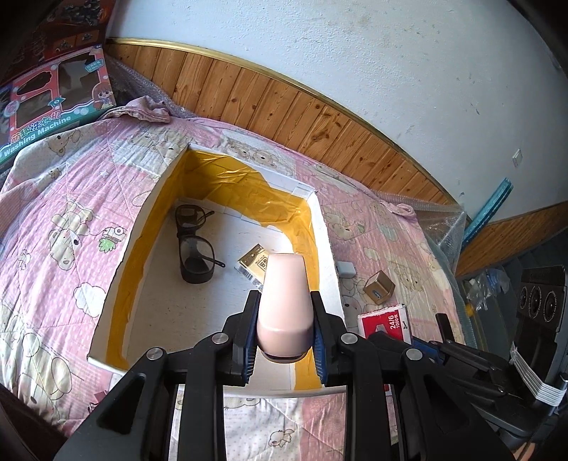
closer to viewer point column 204, row 418 vs point column 258, row 251: Point column 204, row 418
point column 178, row 334 or point column 391, row 105 farther away: Point column 391, row 105
point column 342, row 187 range from camera: 73.1cm
foreground pick, point column 453, row 353 vs point column 423, row 192: Point column 453, row 353
point column 258, row 251 to point column 342, row 187 dist: 50.0cm
d(point column 423, row 192, point column 204, row 418): 102.5cm
distance between point column 453, row 353 and point column 391, row 105: 72.2cm
